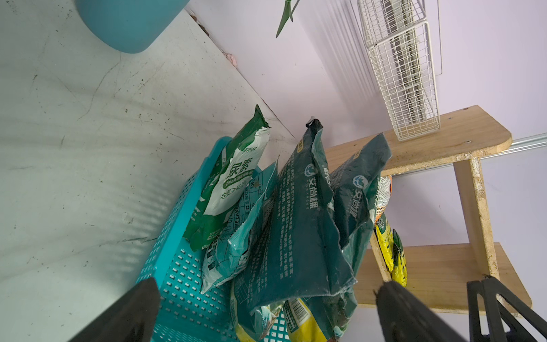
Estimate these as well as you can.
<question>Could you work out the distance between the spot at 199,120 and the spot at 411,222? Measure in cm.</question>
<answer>81.1</answer>
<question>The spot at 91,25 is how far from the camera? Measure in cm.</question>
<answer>30.3</answer>
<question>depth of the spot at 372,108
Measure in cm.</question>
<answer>68.1</answer>
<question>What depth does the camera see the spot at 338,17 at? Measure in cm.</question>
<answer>48.0</answer>
